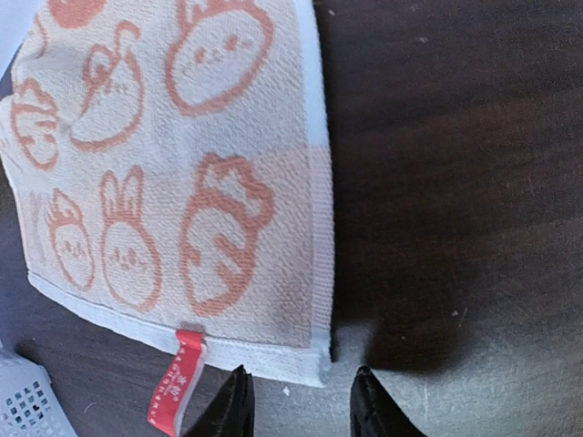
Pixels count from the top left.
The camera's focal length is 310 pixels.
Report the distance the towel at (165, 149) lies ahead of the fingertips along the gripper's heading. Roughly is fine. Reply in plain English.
Around 5 cm forward.

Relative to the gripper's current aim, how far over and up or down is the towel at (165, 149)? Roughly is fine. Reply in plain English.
I'd say 5 cm left and 7 cm up.

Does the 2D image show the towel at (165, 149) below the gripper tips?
No.

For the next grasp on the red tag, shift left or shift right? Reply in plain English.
Easy: left.

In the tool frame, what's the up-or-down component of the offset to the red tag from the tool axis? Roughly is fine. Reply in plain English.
Estimate: 2 cm down.

